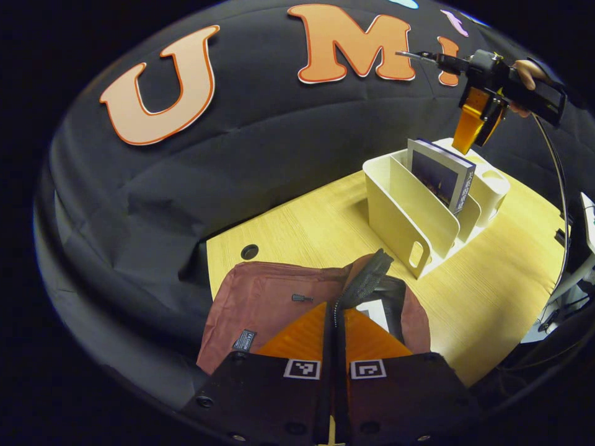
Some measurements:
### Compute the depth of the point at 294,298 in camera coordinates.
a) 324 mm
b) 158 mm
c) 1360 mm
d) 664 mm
a) 324 mm

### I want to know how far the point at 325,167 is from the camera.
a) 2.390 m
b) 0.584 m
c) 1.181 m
b) 0.584 m

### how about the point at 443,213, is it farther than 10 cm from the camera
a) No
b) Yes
b) Yes

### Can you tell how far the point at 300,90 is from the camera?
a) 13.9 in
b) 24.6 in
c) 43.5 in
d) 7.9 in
a) 13.9 in

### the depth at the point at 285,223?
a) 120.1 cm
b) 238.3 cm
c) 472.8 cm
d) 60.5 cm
d) 60.5 cm

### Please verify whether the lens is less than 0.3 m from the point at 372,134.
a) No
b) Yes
a) No

